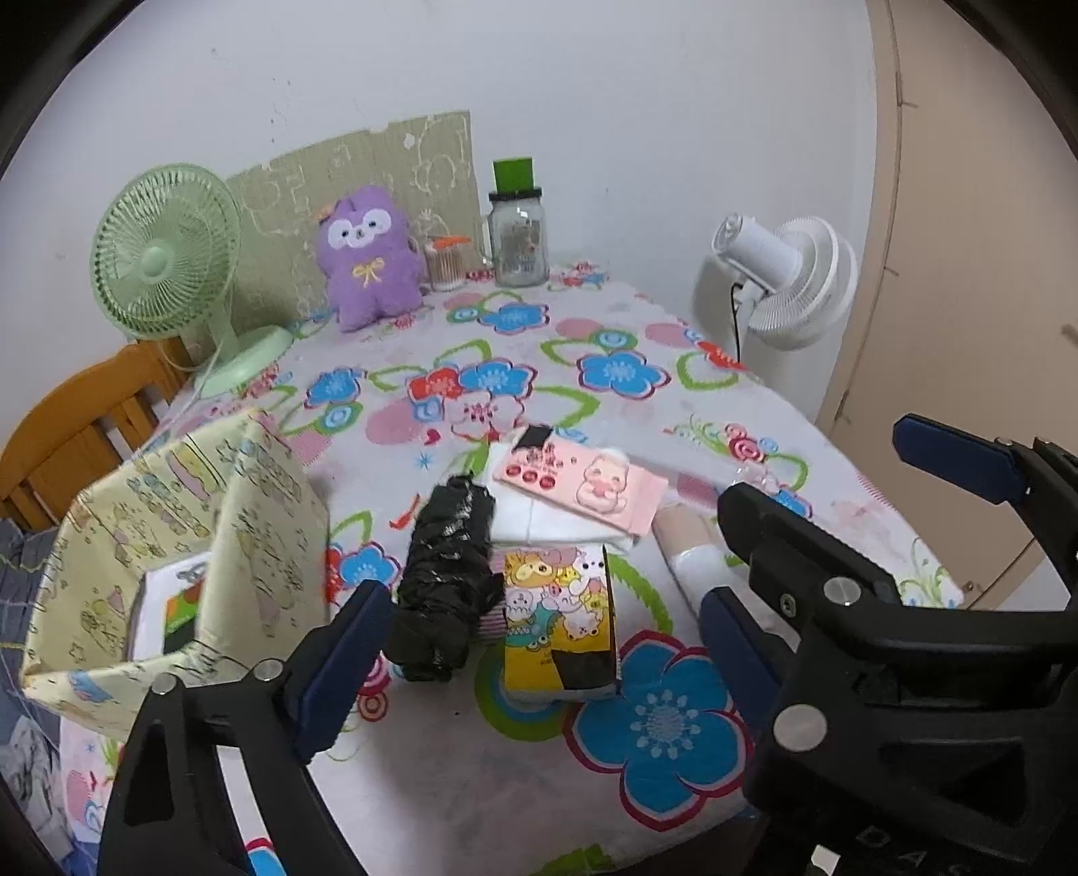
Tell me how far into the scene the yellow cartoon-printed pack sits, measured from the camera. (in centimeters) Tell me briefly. 18 cm.
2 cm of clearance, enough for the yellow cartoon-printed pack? No.
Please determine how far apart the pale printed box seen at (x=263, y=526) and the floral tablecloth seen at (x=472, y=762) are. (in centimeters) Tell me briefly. Close to 14 cm.
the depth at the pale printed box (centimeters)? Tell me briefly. It's 16 cm away.
